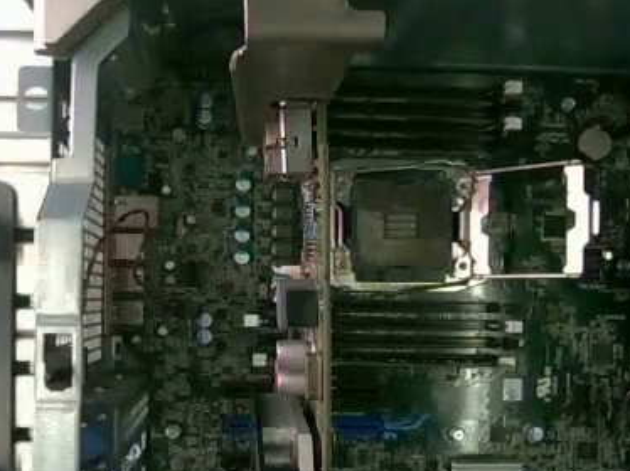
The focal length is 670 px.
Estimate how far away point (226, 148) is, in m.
0.381
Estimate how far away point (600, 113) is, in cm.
39.0
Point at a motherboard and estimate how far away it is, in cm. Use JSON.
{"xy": [477, 431], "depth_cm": 38.6}
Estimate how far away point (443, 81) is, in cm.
38.2
